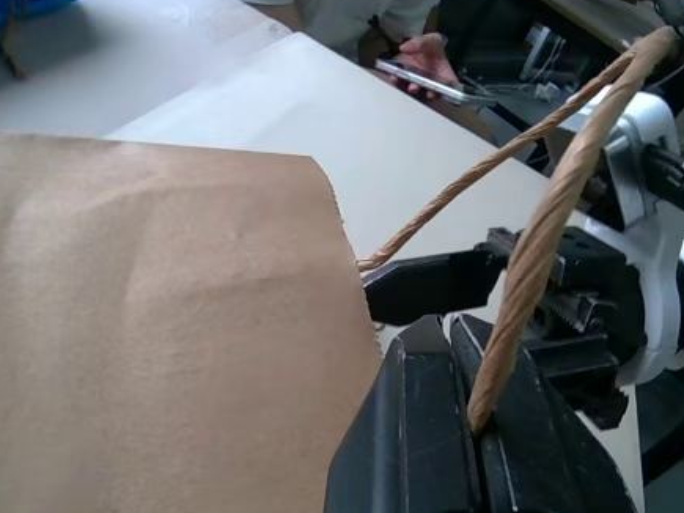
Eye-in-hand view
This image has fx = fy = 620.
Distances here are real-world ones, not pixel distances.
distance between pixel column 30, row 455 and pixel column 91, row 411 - 0.013 meters
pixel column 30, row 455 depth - 0.114 meters
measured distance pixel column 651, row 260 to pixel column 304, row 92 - 0.373 meters
